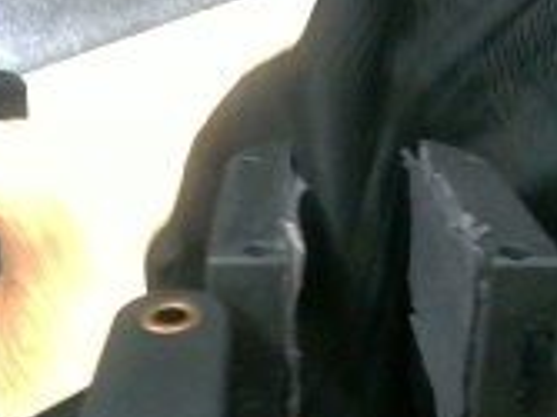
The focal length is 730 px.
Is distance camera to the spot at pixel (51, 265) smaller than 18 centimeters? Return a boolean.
False
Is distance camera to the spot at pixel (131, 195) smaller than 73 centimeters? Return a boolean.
True
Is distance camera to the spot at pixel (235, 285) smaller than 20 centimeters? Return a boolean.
True
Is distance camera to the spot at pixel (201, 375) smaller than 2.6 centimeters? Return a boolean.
False
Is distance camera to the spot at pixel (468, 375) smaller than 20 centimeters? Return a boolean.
True
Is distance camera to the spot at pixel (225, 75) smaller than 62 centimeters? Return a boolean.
True
